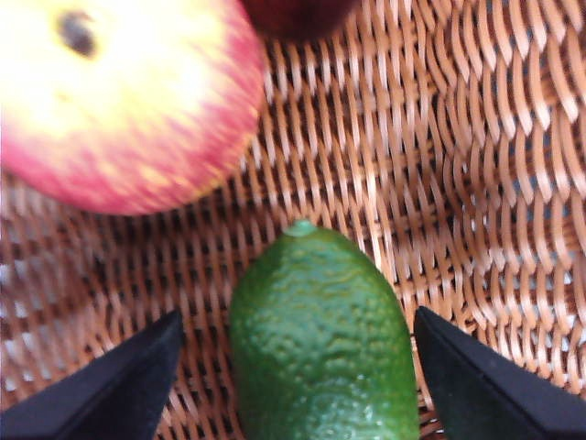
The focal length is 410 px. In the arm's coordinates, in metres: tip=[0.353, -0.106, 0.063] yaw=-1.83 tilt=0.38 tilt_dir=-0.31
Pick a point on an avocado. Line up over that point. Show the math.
Avocado: at (320, 343)
Going straight down, the gripper lands at: (303, 320)
Error right in the picture: about 0.004 m
Error up in the picture: about -0.001 m
Picture right, in the arm's axes = (cos(yaw), sin(yaw)) = (cos(-1.83), sin(-1.83)) = (-0.256, -0.967)
Picture up, in the arm's axes = (-sin(yaw), cos(yaw)) = (0.967, -0.256)
Move = error right * picture right + error up * picture up = 0.004 * (-0.256, -0.967) + (-0.001) * (0.967, -0.256) = (-0.002, -0.004) m
New position = tip + move = (0.353, -0.106) + (-0.002, -0.004) = (0.351, -0.110) m
Length of the move = sqrt((-0.002)^2 + (-0.004)^2) = 0.004 m
Lined up already (within 0.02 m)? 0.004 < 0.02, so yes
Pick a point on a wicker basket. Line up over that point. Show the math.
Wicker basket: at (457, 184)
Going straight down, the gripper lands at: (303, 320)
Error right in the picture: about 0.058 m
Error up in the picture: about 0.043 m
Picture right, in the arm's axes = (cos(yaw), sin(yaw)) = (cos(-1.83), sin(-1.83)) = (-0.256, -0.967)
Picture up, in the arm's axes = (-sin(yaw), cos(yaw)) = (0.967, -0.256)
Move = error right * picture right + error up * picture up = 0.058 * (-0.256, -0.967) + 0.043 * (0.967, -0.256) = (0.027, -0.067) m
New position = tip + move = (0.353, -0.106) + (0.027, -0.067) = (0.380, -0.173) m
Length of the move = sqrt(0.027^2 + (-0.067)^2) = 0.072 m
Lined up already (within 0.02 m)? 0.072 >= 0.02, so no
